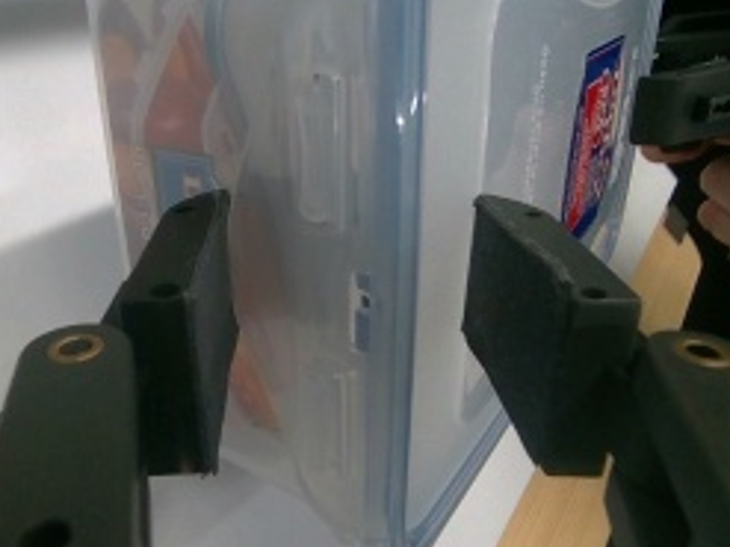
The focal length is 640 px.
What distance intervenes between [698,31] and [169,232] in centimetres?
25.9

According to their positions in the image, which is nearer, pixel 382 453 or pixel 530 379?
pixel 530 379

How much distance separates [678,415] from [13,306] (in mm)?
135

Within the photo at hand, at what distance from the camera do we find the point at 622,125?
232mm

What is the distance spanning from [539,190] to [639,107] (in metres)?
0.08

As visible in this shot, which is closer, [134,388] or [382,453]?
[134,388]

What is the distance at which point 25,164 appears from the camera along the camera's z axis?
0.525 feet

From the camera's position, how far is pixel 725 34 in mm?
261

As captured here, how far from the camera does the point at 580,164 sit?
205 mm

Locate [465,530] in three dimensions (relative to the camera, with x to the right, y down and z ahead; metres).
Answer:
(0.031, 0.080, 0.204)

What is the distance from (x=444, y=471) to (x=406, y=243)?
7.4 centimetres

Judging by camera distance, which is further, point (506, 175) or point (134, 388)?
point (506, 175)

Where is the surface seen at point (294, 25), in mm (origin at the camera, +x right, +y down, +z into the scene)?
(-11, -38, 98)

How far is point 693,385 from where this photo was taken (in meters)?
0.07

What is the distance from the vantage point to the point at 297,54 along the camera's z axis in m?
0.10

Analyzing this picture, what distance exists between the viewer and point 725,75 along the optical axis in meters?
0.22

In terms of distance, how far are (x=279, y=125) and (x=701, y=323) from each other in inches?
18.73

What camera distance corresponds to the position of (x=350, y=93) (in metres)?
0.10

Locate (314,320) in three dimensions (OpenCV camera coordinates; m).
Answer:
(-0.009, 0.008, 0.116)

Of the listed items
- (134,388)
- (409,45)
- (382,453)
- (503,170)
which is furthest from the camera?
(503,170)

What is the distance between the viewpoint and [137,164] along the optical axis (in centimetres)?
13.8

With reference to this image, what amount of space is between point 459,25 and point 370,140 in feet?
0.09

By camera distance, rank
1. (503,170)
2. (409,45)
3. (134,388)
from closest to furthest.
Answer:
(134,388) → (409,45) → (503,170)
